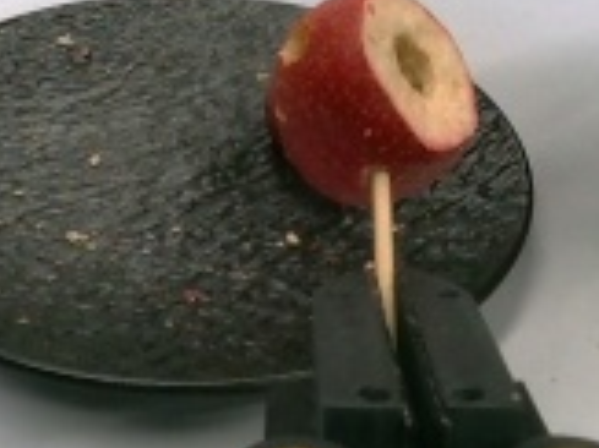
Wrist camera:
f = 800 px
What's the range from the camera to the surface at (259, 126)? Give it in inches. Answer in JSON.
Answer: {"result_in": 11.2}
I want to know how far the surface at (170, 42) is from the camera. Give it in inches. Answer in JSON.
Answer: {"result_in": 12.4}
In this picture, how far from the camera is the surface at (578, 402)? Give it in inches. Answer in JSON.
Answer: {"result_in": 8.3}
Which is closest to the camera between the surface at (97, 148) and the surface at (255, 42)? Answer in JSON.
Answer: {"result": "surface at (97, 148)"}
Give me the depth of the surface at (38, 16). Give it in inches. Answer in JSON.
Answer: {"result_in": 12.1}
